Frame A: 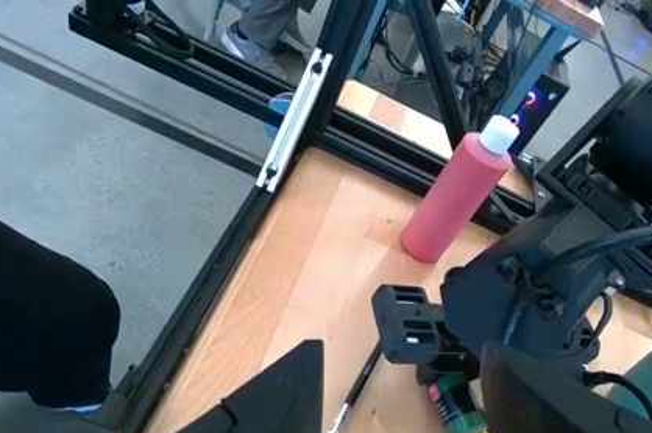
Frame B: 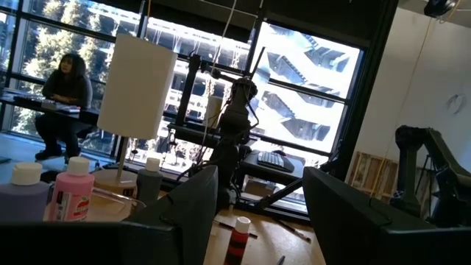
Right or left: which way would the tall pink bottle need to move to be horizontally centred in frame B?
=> right
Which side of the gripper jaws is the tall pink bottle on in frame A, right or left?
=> right
